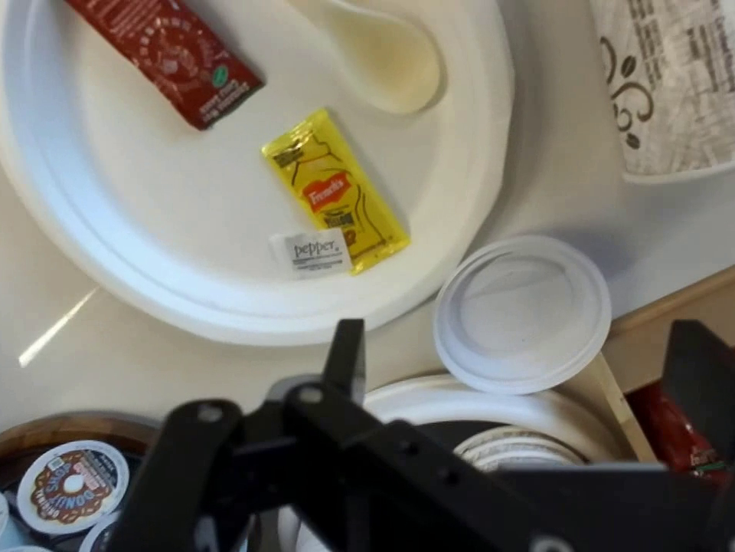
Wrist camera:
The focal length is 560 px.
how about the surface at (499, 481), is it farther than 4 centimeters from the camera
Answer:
yes
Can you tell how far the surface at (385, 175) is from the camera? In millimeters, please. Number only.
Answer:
269
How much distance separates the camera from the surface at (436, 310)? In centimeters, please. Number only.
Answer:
28.2
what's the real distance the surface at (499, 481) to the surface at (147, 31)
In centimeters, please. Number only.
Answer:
22.8
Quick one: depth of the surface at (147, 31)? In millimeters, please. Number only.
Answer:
236
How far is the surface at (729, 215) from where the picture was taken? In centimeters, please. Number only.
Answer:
27.5
